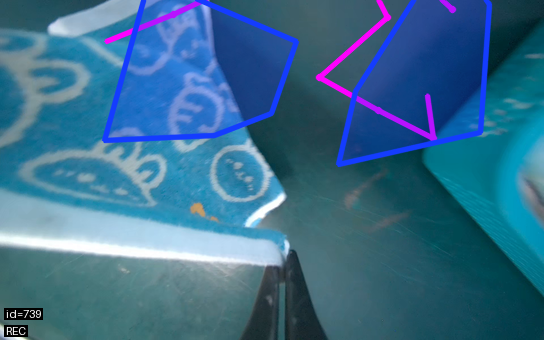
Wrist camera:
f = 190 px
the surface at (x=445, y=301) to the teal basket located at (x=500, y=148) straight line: 20.7 cm.
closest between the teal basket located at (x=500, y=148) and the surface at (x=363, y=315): The teal basket located at (x=500, y=148).
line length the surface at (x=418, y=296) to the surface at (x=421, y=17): 28.7 cm.
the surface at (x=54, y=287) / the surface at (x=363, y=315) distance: 34.9 cm.
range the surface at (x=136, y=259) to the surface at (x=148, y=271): 1.9 cm.
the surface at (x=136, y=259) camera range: 20.8 cm.
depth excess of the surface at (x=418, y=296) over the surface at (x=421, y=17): 3.8 cm.
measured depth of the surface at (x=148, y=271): 21.0 cm.
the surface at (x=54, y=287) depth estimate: 20.8 cm.
